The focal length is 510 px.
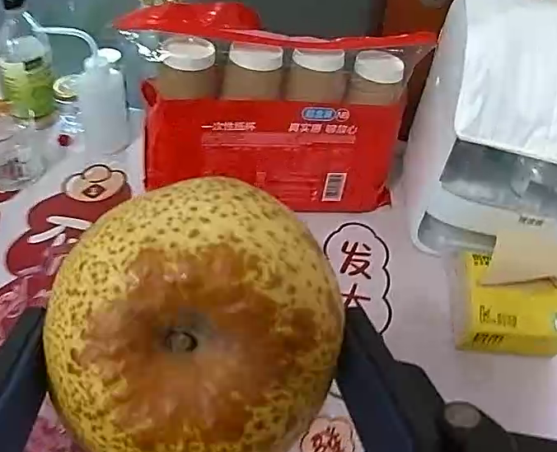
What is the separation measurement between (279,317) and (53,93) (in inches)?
25.34

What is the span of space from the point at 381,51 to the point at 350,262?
231mm

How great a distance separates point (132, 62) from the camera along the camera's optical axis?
68.0cm

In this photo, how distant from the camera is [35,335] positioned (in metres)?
0.09

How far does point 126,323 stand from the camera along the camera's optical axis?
82mm

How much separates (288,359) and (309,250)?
0.86 inches

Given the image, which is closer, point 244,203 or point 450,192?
point 244,203

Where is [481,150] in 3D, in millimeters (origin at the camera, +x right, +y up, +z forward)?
(206, 71, 474)

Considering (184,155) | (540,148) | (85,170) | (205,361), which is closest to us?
(205,361)

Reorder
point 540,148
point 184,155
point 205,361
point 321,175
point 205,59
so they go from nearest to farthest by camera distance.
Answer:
point 205,361 → point 540,148 → point 205,59 → point 184,155 → point 321,175

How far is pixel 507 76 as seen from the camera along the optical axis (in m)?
0.39

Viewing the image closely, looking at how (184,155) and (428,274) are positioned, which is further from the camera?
(428,274)

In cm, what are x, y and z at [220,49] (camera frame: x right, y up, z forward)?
(-5.4, 17.3, 47.1)

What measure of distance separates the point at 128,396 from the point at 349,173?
19.69 inches

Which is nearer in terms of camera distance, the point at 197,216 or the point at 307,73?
the point at 197,216

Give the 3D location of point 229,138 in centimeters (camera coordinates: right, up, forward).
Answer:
(-5.0, 8.9, 50.9)

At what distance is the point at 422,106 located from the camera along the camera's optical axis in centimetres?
55.1

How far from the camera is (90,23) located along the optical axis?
641 millimetres

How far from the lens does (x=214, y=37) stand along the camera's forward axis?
463mm

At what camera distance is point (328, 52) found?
0.48 metres

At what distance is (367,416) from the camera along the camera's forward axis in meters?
0.09

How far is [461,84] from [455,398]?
0.30 meters

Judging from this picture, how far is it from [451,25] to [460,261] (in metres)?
0.25
